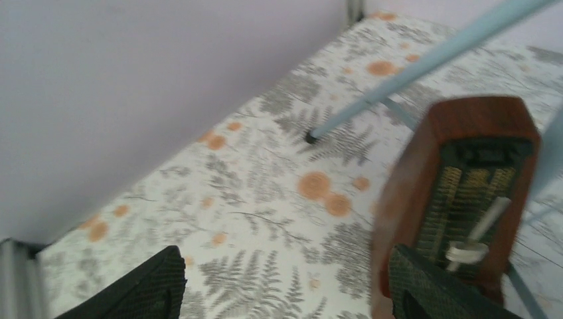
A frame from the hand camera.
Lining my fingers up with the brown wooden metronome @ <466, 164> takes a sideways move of 2.9 inches right.
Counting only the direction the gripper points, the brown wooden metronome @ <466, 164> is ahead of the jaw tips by 1.5 inches.
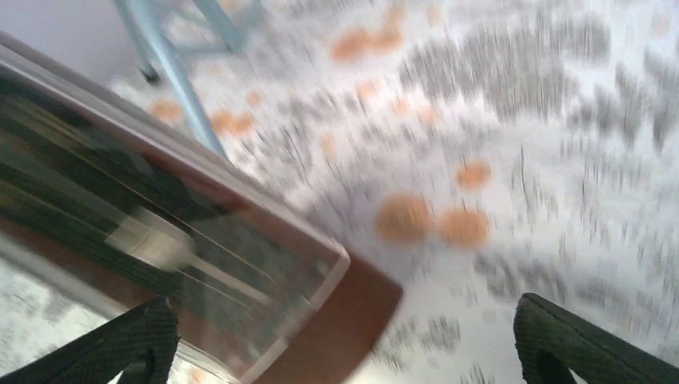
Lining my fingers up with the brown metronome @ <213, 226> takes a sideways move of 2.0 inches left.
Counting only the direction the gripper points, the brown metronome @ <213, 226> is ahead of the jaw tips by 1.5 inches.
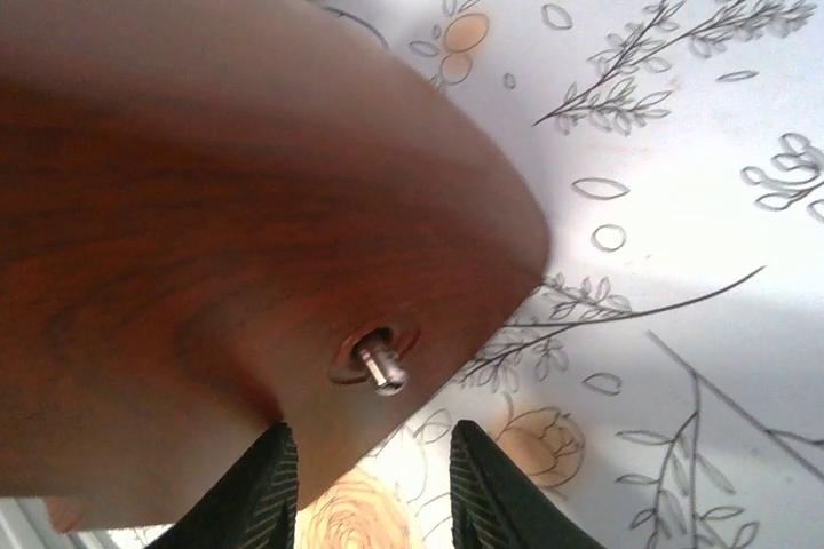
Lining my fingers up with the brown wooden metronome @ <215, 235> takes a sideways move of 0.8 inches left.
